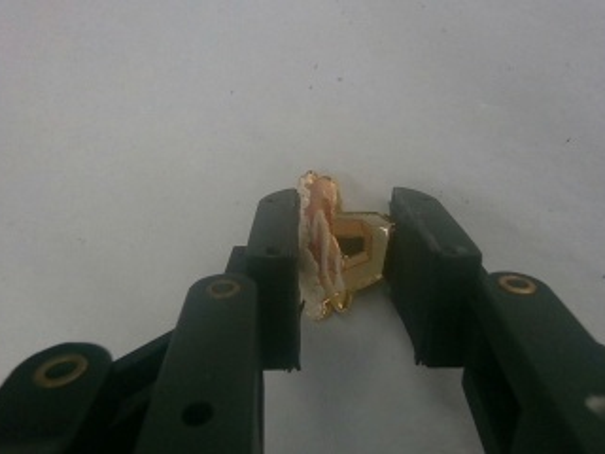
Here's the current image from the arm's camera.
**What is the depth value of the small gold trinket at (341, 252)? Answer in millimetres.**
91 millimeters.

**If I'm looking through this camera, how far away is the spot at (534, 52)? Answer in millimetres.**
111 millimeters.

**How far does the camera sit from the spot at (80, 112)? Answer in millimetres.**
137 millimeters.

**What distance is there between the spot at (118, 205) and the small gold trinket at (341, 252)? Answer in millimetres.**
76 millimeters.

**How far away from the viewer does the spot at (118, 205) sit? Answer in millimetres.**
128 millimeters.

**Please report the distance between the lens and the spot at (101, 91). Answer in millimetres.**
137 millimeters.

**What depth does the camera see the spot at (108, 122) at? Answer in millimetres.**
134 millimeters.

**How far do you reckon the spot at (101, 91) is from the spot at (534, 52)? Answer in millimetres.**
133 millimeters.

